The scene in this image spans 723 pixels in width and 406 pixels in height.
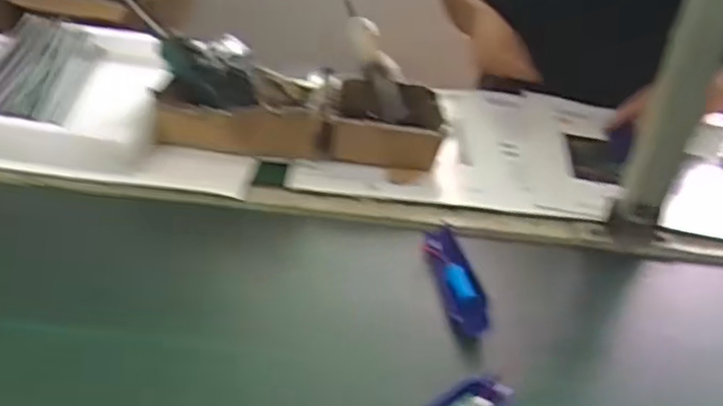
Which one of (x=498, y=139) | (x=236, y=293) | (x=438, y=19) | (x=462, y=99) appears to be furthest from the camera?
(x=438, y=19)

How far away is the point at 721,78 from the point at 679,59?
662 millimetres

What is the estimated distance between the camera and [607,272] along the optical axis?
31.07 inches

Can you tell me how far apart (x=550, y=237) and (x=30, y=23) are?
84.7 cm

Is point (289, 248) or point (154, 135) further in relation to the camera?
point (154, 135)

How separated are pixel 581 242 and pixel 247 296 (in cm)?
39.3

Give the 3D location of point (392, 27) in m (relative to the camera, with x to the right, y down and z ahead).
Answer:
(0.065, -0.367, 1.412)

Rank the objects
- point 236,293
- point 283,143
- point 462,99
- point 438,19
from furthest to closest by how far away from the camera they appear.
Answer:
point 438,19, point 462,99, point 283,143, point 236,293

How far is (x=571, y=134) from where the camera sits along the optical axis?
106.1cm

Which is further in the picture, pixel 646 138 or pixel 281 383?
pixel 646 138

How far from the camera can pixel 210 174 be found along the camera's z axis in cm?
83.2

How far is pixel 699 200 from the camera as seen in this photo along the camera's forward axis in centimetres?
119.9

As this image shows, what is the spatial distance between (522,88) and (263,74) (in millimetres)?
472

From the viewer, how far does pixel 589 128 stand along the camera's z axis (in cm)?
105.5

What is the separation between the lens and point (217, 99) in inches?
35.84

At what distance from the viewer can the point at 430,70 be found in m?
1.40

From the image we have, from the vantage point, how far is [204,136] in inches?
33.07

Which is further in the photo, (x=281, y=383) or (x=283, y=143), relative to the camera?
(x=283, y=143)

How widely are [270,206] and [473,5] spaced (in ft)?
2.14

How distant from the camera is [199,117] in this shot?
821mm

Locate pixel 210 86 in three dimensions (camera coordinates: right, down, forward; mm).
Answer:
(-202, -156, 905)

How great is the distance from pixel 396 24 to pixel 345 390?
100.1cm

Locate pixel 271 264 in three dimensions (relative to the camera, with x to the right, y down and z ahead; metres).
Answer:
(-0.100, 0.068, 0.750)
